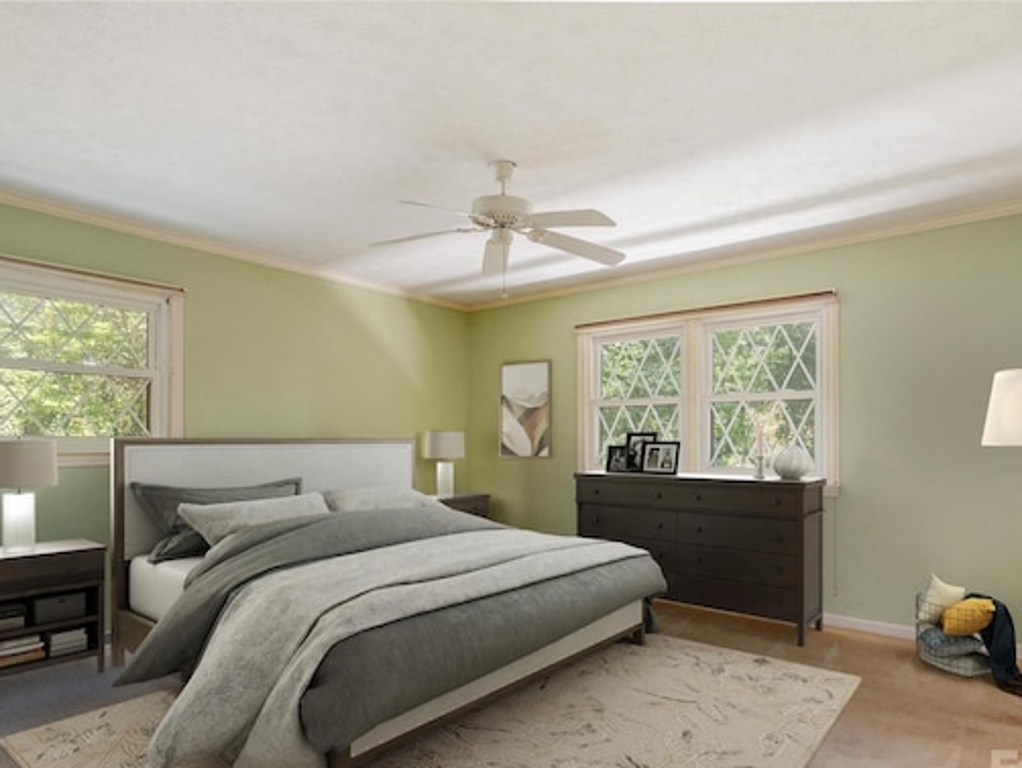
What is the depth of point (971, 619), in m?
3.340
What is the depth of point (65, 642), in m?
3.287
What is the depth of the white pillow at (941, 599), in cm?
351.8
